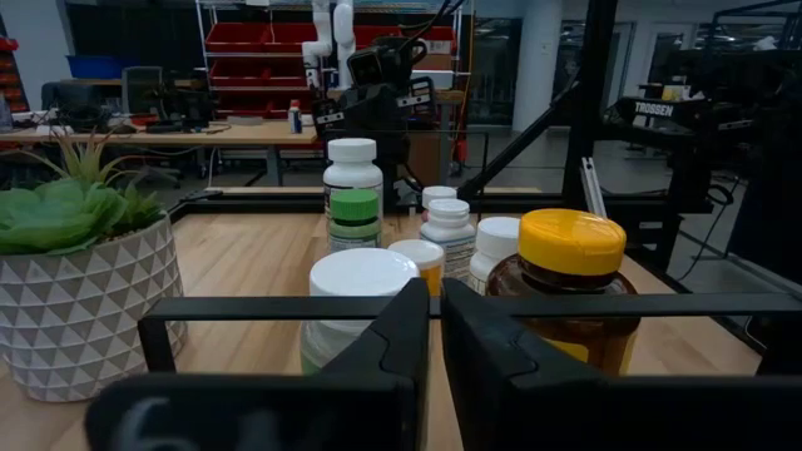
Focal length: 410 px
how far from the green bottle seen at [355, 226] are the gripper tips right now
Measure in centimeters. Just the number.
25.2
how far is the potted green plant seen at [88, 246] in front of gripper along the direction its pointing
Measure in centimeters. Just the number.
16.8
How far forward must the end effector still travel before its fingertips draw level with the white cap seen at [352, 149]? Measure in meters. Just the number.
0.328
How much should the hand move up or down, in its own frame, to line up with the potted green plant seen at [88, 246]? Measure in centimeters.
down 5.4
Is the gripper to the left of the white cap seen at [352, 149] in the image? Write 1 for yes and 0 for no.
0
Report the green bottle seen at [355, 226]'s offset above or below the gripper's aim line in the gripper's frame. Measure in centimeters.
down 6.3
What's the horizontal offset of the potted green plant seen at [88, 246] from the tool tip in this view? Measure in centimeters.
left 23.6
